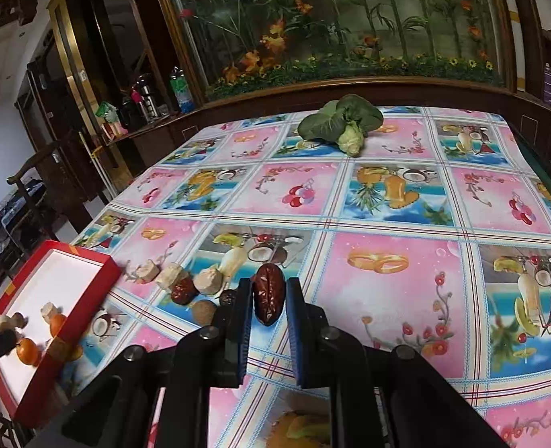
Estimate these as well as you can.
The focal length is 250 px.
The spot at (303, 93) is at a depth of 1090 mm.
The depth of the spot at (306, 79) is 1103 mm.
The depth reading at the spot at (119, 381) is 49 mm.
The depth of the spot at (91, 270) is 273 mm.
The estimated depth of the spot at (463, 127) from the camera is 320 mm.
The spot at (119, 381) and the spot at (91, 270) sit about 311 mm from each other.
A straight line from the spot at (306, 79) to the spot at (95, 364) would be 1325 mm long.
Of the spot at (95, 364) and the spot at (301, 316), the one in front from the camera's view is the spot at (301, 316).
